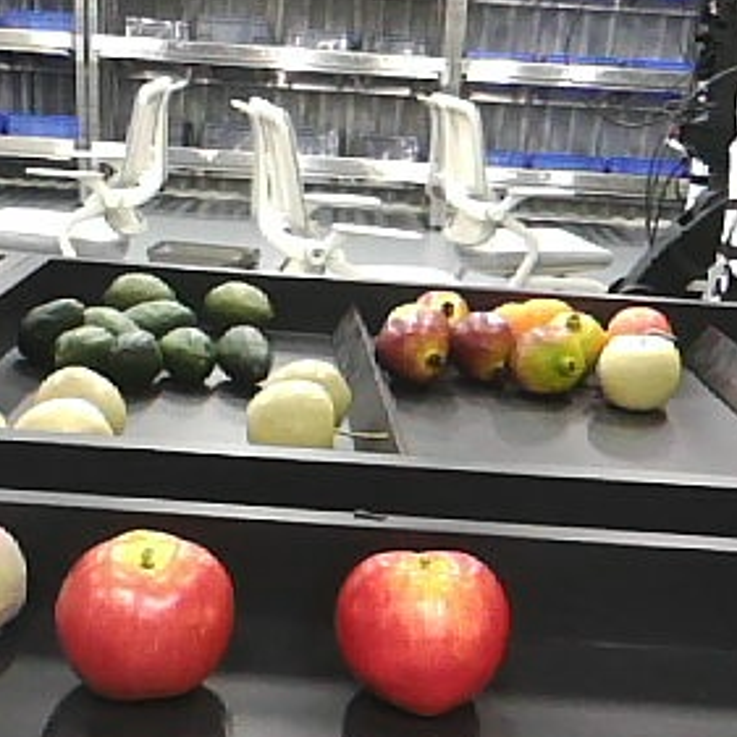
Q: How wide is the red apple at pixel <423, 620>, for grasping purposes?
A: 9.5 centimetres
